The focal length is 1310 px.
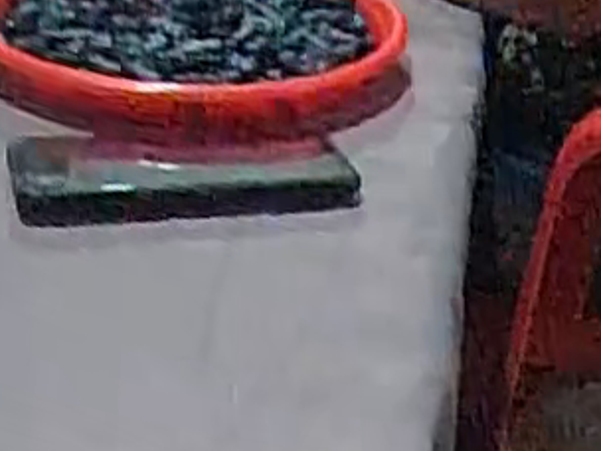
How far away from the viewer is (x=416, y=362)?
0.514m

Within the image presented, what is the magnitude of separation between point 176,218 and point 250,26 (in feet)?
0.626

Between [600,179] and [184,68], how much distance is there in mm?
299

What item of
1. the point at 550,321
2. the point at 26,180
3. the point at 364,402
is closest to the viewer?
the point at 364,402

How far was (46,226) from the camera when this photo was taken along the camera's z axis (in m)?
0.579

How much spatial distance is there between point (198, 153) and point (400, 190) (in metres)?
0.102

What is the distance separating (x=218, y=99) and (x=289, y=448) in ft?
0.775

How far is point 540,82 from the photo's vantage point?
0.926m

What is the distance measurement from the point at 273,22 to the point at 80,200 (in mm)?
225

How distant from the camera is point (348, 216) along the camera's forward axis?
23.70 inches

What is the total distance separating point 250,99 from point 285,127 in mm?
24

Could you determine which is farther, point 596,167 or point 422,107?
point 596,167

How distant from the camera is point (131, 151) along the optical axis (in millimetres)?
655

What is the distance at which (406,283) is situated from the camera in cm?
55.9

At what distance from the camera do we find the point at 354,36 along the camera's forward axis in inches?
29.73

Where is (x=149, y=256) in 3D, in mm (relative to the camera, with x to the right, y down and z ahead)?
(-65, 13, 559)

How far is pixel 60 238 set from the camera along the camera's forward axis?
57.2 centimetres

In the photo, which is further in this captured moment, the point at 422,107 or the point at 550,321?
the point at 550,321

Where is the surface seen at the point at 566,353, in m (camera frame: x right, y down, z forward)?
(0.204, 0.098, 1.010)

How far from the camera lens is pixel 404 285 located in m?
0.556

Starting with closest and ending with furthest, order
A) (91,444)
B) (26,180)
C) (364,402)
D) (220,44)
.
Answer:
(91,444)
(364,402)
(26,180)
(220,44)

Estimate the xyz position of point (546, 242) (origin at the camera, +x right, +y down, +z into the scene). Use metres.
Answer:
(0.169, 0.012, 0.907)

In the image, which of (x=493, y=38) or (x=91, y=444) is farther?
(x=493, y=38)
